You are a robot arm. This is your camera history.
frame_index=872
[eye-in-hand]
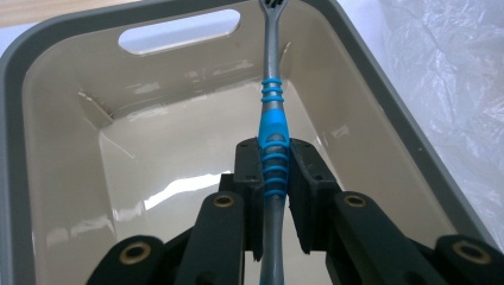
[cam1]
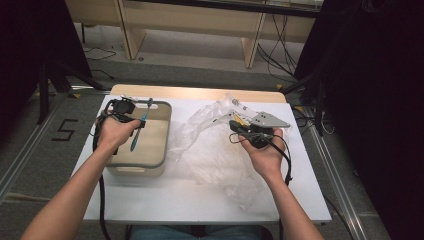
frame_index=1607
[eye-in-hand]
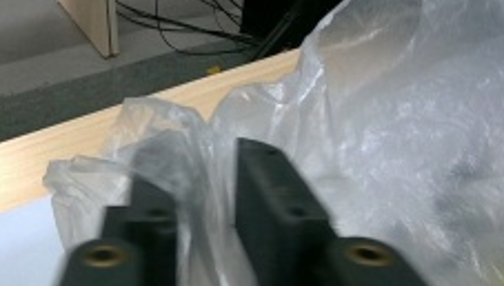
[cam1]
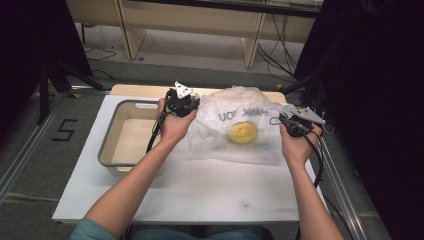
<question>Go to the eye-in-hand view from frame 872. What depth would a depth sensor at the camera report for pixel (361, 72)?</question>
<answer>about 0.155 meters</answer>
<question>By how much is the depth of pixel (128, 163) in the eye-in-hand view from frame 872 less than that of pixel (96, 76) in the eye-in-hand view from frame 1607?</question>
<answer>1.451 meters</answer>
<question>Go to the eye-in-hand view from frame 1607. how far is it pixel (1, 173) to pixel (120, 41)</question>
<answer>about 1.584 meters</answer>
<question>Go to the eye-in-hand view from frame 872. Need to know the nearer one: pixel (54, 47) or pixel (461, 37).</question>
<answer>pixel (54, 47)</answer>
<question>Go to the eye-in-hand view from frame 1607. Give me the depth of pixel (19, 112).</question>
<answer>about 1.444 meters</answer>
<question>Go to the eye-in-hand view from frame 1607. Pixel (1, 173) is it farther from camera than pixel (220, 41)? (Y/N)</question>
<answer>N</answer>
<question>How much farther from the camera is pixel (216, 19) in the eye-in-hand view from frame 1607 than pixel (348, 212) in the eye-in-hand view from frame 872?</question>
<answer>1.891 meters</answer>
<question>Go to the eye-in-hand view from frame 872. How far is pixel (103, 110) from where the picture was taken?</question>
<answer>about 0.196 meters</answer>
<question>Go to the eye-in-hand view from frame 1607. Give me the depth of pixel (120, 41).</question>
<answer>about 1.837 meters</answer>
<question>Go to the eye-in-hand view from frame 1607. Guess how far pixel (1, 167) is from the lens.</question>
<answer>about 0.352 meters</answer>
